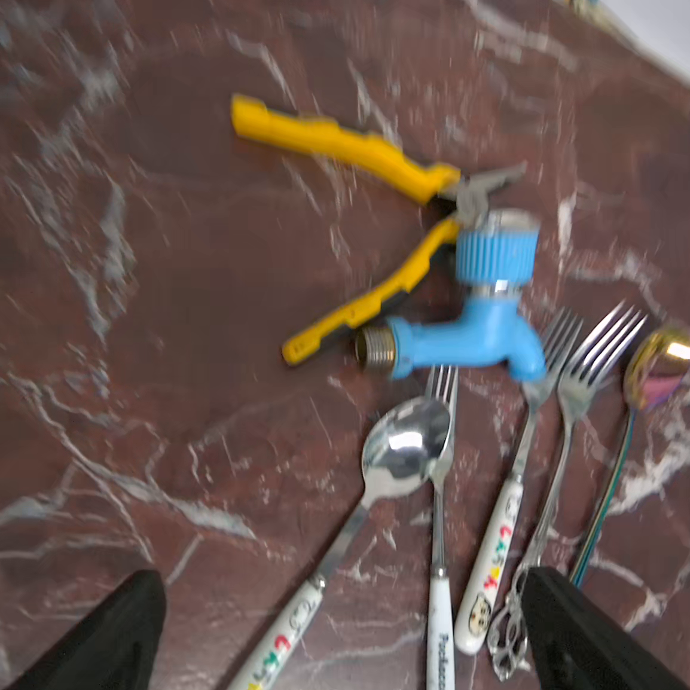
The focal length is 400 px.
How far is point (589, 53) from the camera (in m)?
0.292
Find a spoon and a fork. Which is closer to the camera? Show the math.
Spoon: at (405, 442), depth: about 19.7 cm
Fork: at (597, 354), depth: about 25.7 cm
Comparison: 19.7 < 25.7
Closer to the camera: spoon
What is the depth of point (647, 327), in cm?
27.5
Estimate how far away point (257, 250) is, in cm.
20.0
